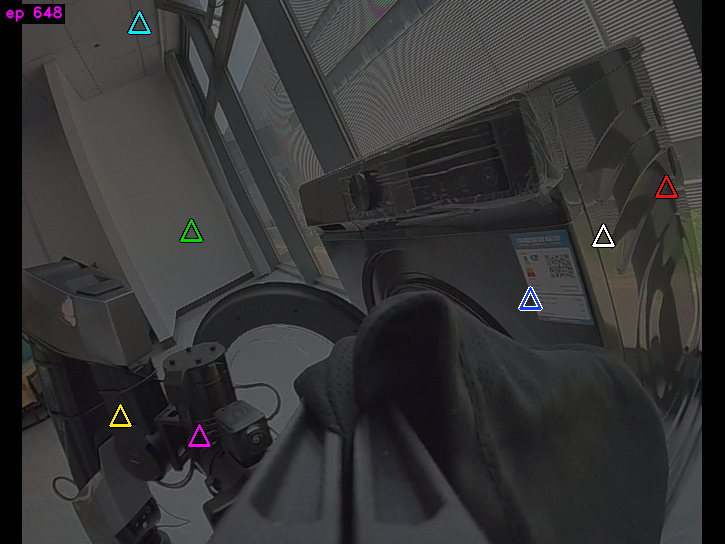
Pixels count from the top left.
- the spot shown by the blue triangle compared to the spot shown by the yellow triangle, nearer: the spot shown by the yellow triangle
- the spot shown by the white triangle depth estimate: 34.3 cm
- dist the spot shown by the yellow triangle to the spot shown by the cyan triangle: 410.1 cm
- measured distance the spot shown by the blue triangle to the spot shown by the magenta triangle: 35.9 cm
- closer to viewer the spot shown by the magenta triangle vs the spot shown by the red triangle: the spot shown by the magenta triangle
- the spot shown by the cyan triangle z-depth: 282.7 cm
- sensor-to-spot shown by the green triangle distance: 433.3 cm
